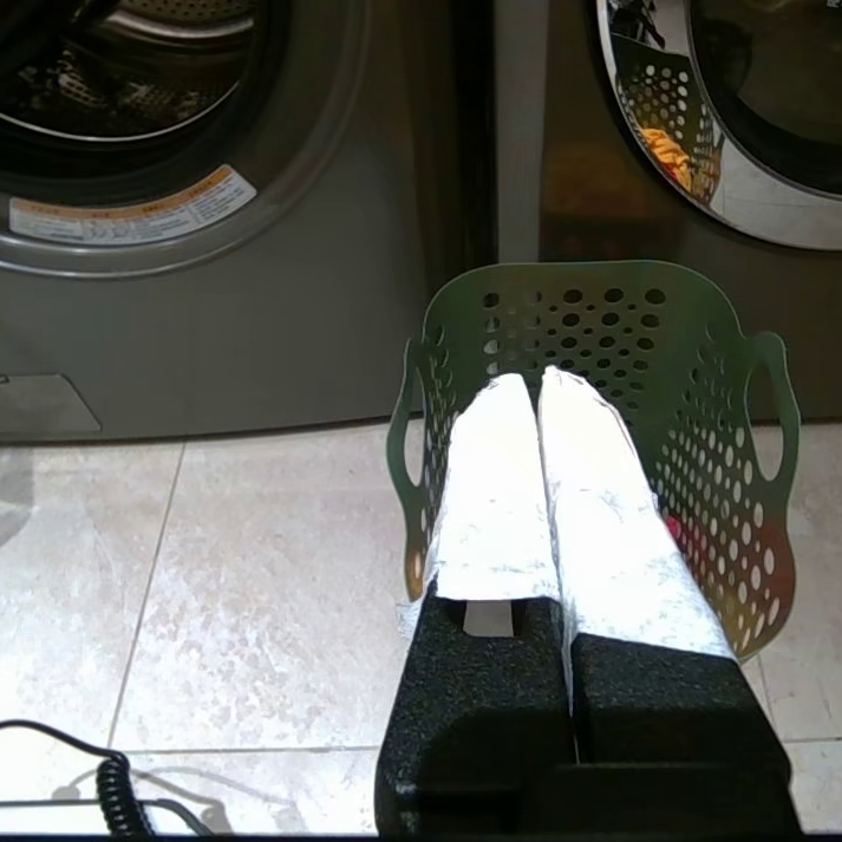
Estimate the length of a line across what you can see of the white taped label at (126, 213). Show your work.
Actual span ≈ 25.0 cm
Edges: (14, 231), (255, 193)
Span in the image = √((255 - 14)² + (231 - 193)²) = 244 px
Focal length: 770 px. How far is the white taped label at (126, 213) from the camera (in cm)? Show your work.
Distance = focal length · actual span / span in the image = 770 · 25.0 / 244 = 78.9 cm
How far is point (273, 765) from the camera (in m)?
0.770
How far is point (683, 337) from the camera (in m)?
0.775
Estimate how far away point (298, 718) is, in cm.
79.8
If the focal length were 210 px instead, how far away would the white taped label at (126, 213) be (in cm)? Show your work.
Distance = focal length · actual span / span in the image = 210 · 25.0 / 244 = 21.5 cm
